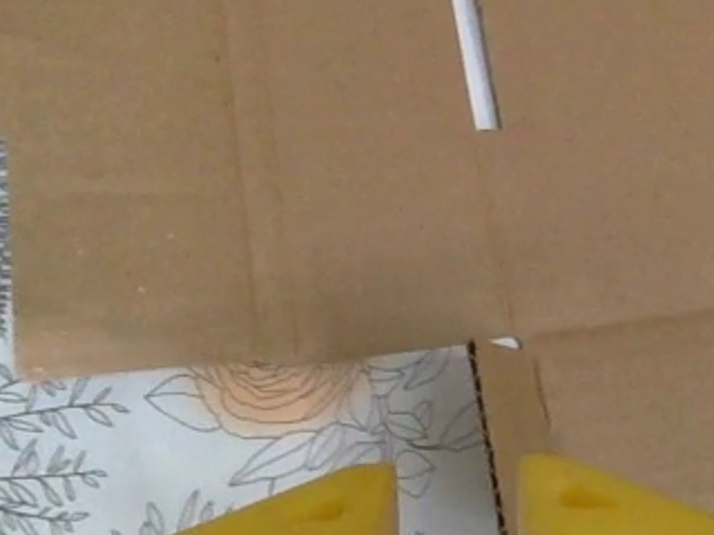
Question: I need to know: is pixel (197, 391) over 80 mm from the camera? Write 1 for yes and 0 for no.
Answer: 1

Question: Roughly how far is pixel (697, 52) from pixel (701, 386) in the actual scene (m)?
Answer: My estimate is 0.090 m.

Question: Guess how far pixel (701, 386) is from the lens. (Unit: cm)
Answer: About 20.5 cm from the camera.

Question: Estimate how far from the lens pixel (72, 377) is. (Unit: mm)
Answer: Depth: 185 mm.

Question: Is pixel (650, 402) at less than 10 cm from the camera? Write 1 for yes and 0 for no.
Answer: 0

